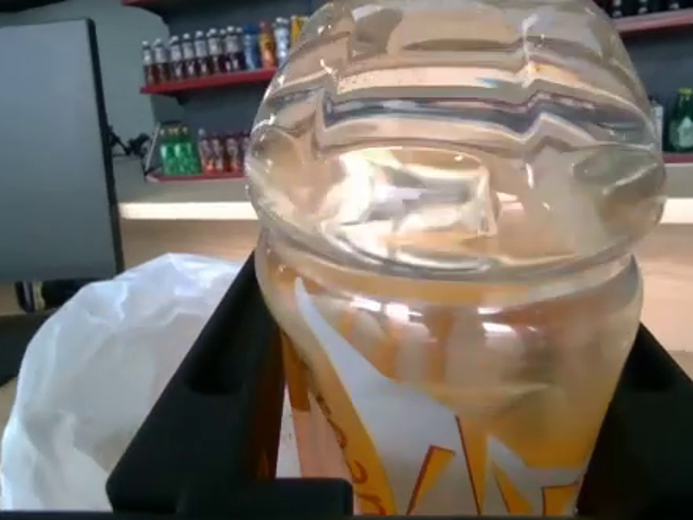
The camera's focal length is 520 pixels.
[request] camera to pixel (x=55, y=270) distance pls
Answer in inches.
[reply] 24.1 in
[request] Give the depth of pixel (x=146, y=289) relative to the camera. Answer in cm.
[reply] 41.7 cm
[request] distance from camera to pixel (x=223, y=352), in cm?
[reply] 8.9 cm
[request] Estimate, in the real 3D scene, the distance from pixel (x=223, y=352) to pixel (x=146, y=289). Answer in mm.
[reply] 355 mm
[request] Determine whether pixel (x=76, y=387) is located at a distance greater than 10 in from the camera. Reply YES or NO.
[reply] YES
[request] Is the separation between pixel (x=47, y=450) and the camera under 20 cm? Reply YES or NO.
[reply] NO
